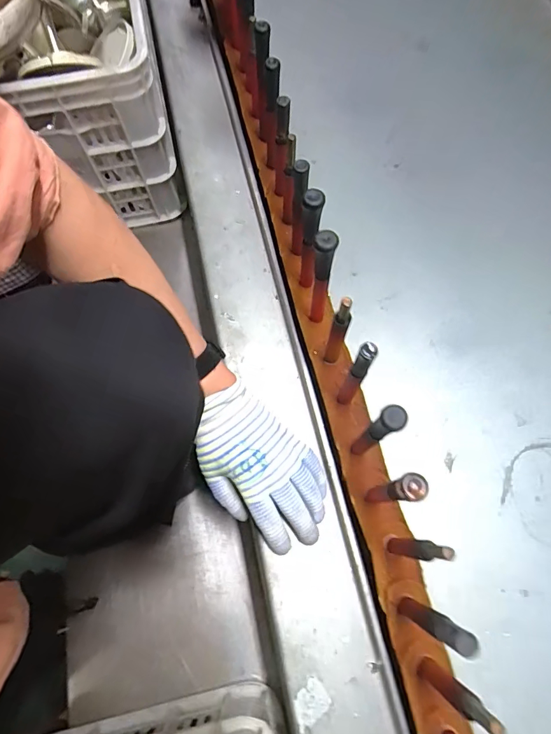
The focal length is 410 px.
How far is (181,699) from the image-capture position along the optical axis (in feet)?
1.686

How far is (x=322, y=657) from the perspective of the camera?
0.387m

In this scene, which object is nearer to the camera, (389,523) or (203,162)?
(389,523)

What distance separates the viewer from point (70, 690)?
1.714 feet

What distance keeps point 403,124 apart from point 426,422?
0.498m

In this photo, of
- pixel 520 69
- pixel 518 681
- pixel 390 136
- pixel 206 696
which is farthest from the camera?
pixel 390 136

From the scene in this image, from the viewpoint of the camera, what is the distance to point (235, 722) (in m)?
0.432

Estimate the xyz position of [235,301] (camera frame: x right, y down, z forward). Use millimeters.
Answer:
(-52, -85, 527)

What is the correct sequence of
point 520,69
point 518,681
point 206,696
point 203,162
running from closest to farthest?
point 518,681
point 520,69
point 206,696
point 203,162

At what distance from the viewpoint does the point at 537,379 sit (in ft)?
1.614

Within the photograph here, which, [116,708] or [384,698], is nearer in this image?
[384,698]

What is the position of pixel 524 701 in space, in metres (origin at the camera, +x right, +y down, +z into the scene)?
(0.229, 0.308, 0.374)

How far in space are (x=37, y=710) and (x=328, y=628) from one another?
460 millimetres

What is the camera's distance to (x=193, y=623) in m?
0.556

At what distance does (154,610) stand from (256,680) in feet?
0.534

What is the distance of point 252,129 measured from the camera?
623mm

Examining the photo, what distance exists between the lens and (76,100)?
550 millimetres

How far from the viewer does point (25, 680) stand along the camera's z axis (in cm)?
56.7

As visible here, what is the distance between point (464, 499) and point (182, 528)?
0.384 meters

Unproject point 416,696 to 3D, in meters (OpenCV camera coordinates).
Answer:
(0.125, 0.292, 0.359)

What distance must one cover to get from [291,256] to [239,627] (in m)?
0.501

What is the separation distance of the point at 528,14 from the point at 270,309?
36.8 cm
